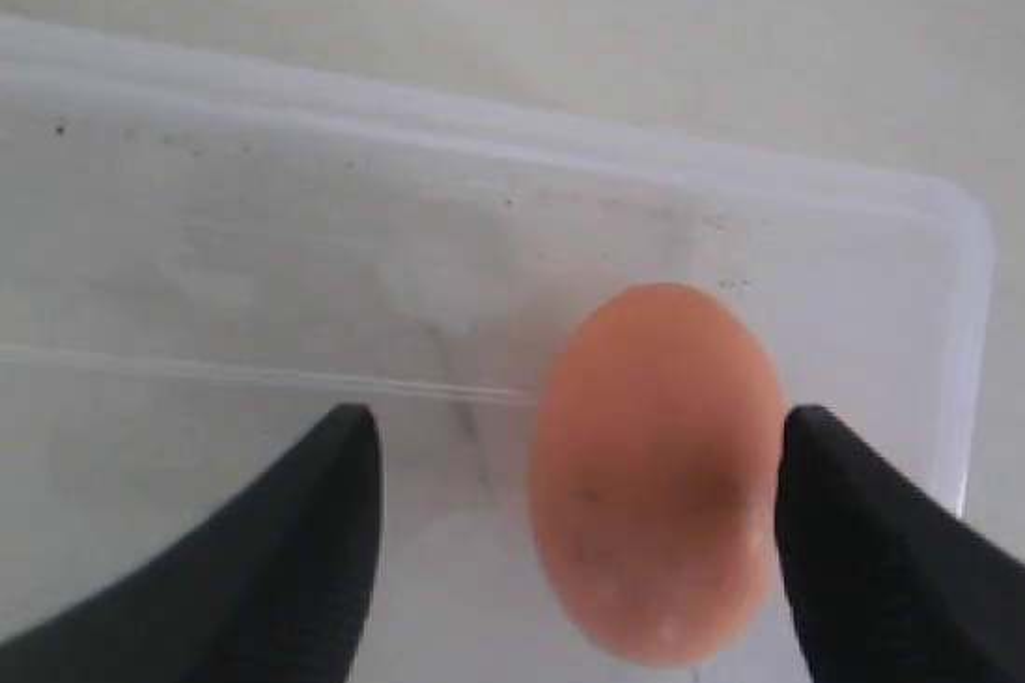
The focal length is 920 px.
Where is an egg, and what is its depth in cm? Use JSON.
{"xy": [656, 469], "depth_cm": 13.0}
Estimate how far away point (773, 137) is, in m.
0.182
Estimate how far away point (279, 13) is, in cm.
15.9
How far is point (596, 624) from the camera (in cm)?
13.5
